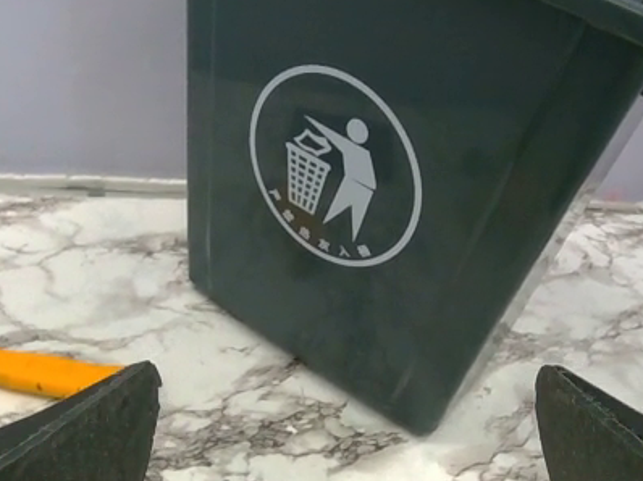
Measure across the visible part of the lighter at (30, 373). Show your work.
True size ≈ 3.1 cm
Edges: (27, 395), (34, 352)
Size in pixels = √((34 − 27)² + (395 − 352)²) = 44 px
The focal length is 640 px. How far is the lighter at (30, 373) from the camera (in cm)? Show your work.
Depth = focal length × true size / size in pixels = 640 × 3.1 / 44 = 45.1 cm
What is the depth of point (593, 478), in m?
0.111
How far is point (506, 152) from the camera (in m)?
0.331
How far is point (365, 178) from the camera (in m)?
0.388
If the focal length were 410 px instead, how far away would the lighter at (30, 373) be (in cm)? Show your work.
Depth = focal length × true size / size in pixels = 410 × 3.1 / 44 = 28.9 cm
